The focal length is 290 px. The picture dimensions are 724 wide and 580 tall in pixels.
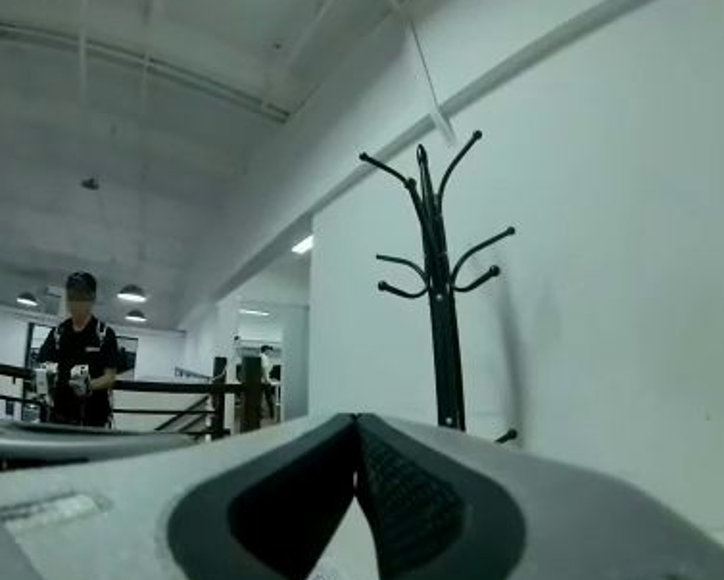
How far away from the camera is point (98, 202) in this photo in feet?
11.970

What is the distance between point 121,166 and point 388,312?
13.855 feet

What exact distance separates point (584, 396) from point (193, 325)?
643.7cm

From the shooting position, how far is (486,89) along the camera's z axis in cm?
91.8

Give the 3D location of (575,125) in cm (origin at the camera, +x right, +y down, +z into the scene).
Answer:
(63.6, -47.2, 66.9)

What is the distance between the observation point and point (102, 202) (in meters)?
3.668

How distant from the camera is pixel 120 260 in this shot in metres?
5.175

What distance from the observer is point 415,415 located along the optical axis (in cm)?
98.7

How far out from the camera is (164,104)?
89.47 inches

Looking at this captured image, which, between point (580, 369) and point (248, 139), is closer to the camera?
point (580, 369)

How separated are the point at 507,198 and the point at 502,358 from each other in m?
0.487

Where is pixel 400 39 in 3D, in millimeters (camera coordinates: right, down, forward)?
(233, -1440, 1325)

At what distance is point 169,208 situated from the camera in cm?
410.1

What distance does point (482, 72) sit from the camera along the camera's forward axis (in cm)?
87.1

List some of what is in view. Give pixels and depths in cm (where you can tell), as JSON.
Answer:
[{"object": "person", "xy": [81, 350]}, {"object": "stand", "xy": [440, 292], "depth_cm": 60.6}]

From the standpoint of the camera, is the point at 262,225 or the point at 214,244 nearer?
the point at 262,225

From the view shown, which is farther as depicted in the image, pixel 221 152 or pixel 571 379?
pixel 221 152

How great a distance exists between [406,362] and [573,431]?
594 mm
